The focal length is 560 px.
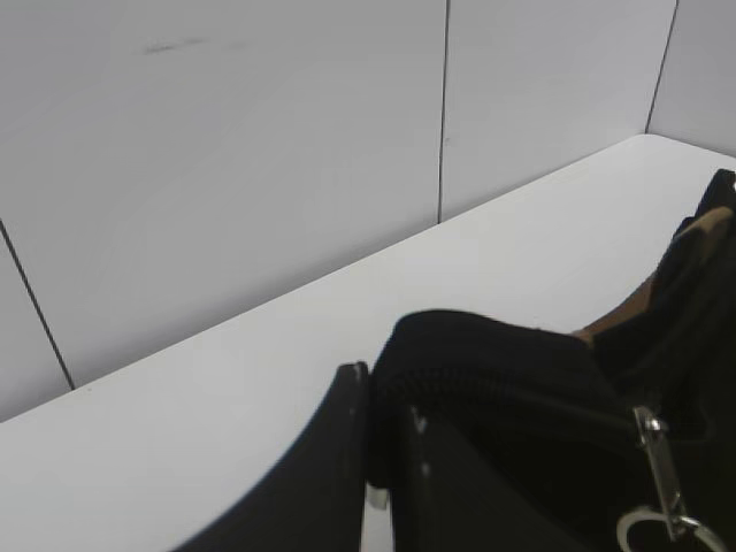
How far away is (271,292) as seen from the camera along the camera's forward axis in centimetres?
50.2

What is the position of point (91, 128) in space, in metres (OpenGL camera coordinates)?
(-0.180, 0.085, -0.365)

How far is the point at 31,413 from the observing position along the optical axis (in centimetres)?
36.8

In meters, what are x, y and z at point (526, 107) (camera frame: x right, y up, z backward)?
(0.169, 0.167, -0.620)

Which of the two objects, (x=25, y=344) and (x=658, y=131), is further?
(x=658, y=131)

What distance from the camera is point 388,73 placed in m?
0.489

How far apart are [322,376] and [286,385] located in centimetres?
2.6

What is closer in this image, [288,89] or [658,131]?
[288,89]

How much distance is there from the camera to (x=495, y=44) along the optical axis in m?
0.549

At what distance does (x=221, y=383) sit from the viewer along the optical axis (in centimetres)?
39.7

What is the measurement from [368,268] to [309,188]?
9.1cm

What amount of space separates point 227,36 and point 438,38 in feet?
0.661

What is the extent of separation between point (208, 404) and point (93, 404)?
0.245 feet

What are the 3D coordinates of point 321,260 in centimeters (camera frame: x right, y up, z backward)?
(-4.7, 0.0, -52.5)

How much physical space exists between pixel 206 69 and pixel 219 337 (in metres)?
0.197

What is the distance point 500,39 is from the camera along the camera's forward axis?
551 millimetres

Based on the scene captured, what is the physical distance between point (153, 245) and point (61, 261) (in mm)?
61

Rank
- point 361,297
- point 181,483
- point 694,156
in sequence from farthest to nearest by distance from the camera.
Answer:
point 694,156 > point 361,297 > point 181,483

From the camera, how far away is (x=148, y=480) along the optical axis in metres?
0.330

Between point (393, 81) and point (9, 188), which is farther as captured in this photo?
point (393, 81)

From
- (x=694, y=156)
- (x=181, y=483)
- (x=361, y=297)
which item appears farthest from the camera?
(x=694, y=156)

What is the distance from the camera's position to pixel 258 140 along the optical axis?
441mm

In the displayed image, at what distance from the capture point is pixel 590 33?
633mm
